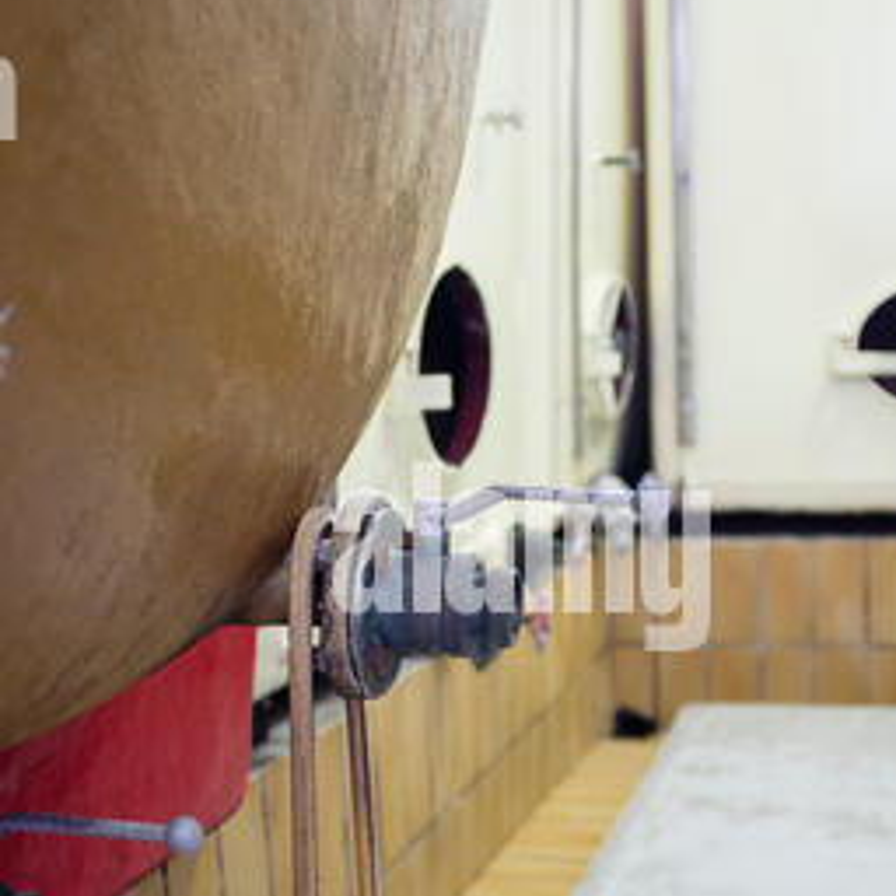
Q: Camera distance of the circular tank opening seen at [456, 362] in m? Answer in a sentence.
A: It's about 3.60 m away.
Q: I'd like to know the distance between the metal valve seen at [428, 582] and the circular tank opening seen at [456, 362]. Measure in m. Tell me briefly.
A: approx 1.71 m
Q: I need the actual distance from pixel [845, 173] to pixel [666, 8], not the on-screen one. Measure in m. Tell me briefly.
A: Just about 0.47 m.
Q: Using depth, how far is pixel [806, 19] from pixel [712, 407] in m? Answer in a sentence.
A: I get 0.74 m.
